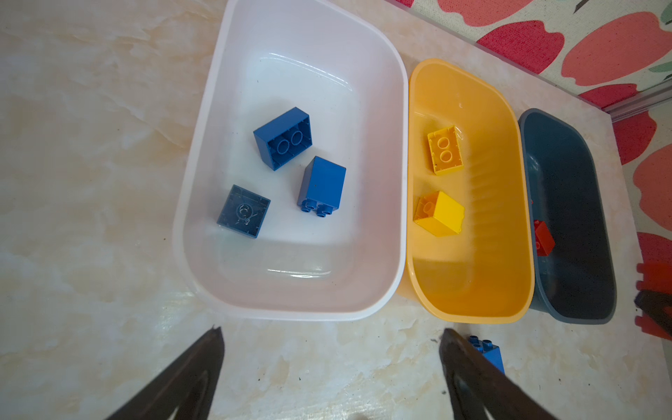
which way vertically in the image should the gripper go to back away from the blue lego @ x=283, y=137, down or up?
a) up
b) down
b)
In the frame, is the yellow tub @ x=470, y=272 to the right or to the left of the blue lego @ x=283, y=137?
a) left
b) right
b)
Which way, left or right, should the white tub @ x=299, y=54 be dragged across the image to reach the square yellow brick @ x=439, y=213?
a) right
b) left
a)
